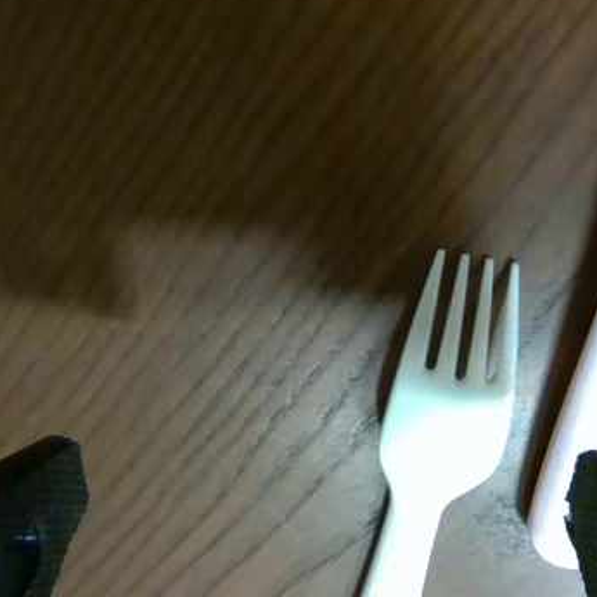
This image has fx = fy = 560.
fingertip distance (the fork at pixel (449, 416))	0.034 m
